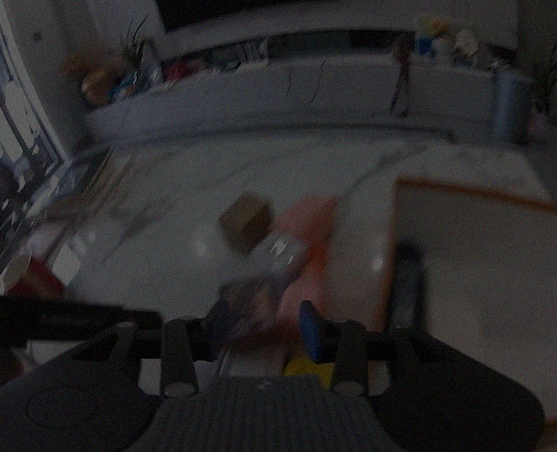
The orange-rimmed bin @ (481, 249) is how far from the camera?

0.9 feet

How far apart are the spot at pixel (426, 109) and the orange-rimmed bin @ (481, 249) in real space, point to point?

5.1 feet

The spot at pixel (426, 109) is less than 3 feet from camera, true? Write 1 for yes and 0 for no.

0

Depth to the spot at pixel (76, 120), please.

7.0 feet

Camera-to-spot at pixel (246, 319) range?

0.9 feet

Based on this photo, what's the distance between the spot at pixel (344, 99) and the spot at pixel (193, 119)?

3.5 feet

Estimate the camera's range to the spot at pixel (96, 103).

6.5 feet

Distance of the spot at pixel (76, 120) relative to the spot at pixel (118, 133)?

1.8 feet

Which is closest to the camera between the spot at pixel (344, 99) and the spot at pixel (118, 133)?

the spot at pixel (344, 99)

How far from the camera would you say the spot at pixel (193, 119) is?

6.3 feet

